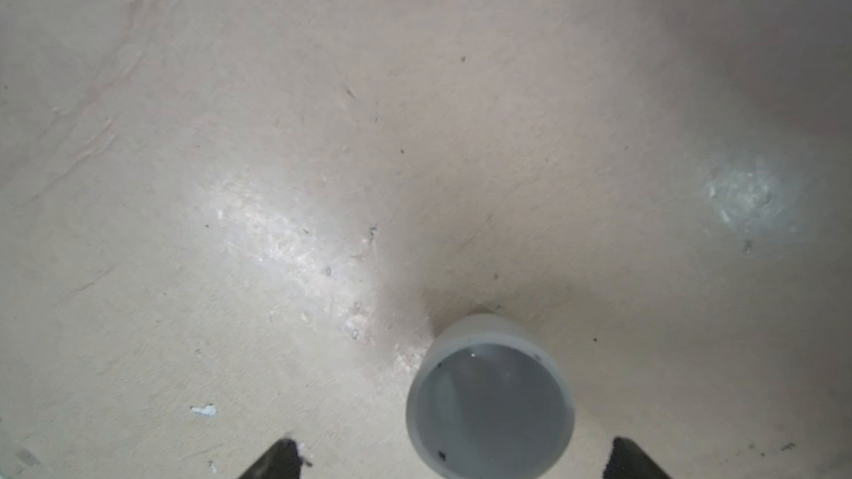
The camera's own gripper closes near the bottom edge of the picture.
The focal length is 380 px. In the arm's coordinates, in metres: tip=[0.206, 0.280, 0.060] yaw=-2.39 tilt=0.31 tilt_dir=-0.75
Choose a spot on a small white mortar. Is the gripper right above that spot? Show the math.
Small white mortar: at (490, 415)
Where the gripper would land: (452, 419)
Gap right in the image ~ 0.012 m
Gap up in the image ~ -0.005 m
Image right, in the arm's axes = (cos(yaw), sin(yaw)) = (cos(-2.39), sin(-2.39)) = (-0.731, -0.683)
Image up, in the arm's axes = (-sin(yaw), cos(yaw)) = (0.683, -0.731)
Move = gap right * image right + gap up * image up = 0.012 * (-0.731, -0.683) + (-0.005) * (0.683, -0.731) = (-0.012, -0.005) m
Target = tip + move = (0.206, 0.280) + (-0.012, -0.005) = (0.194, 0.275) m
Distance to move = sqrt((-0.012)**2 + (-0.005)**2) = 0.013 m
Lined up (within 0.02 m)? 0.013 < 0.02, so yes
